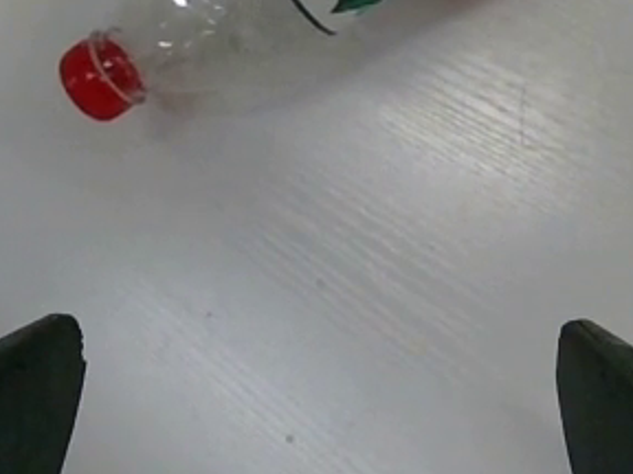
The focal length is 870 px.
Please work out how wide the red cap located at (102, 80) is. 1.0 in.
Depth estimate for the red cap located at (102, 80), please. 12.7 in.
